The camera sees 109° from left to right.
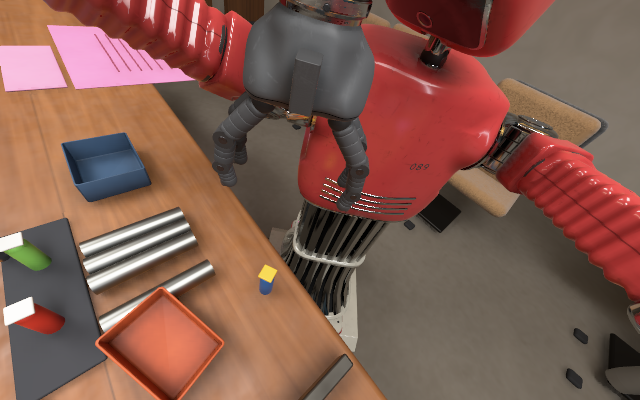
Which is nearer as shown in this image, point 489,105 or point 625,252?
point 625,252

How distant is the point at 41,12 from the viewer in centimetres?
100.8

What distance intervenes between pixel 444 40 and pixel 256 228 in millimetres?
483

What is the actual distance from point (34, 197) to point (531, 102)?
1963 millimetres

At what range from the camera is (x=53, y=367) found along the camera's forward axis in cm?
32.1

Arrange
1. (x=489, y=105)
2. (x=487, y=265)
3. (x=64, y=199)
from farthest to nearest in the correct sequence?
(x=487, y=265) > (x=64, y=199) > (x=489, y=105)

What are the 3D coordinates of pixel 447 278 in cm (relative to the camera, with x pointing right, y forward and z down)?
(81.4, 147.4, 50.1)

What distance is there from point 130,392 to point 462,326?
1496 millimetres

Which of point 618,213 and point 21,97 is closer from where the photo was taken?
point 618,213

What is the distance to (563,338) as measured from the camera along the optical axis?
54.36 inches

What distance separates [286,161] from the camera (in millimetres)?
1864

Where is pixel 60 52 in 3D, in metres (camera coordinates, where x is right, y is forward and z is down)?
(-0.939, 0.835, -0.534)

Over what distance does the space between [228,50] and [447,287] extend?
1627mm

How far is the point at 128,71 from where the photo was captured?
33.64 inches

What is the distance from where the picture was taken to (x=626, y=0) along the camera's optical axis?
2.23m

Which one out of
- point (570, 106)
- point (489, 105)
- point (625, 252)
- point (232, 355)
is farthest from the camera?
point (570, 106)

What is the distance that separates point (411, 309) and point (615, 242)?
3.908ft

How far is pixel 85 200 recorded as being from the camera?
0.50m

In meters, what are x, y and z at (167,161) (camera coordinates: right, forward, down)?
(-0.409, 0.619, -0.103)

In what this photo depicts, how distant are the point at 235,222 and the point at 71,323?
0.974ft

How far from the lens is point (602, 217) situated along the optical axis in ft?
0.89

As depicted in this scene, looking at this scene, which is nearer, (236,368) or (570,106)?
(236,368)

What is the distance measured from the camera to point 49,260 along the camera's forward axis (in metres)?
0.40
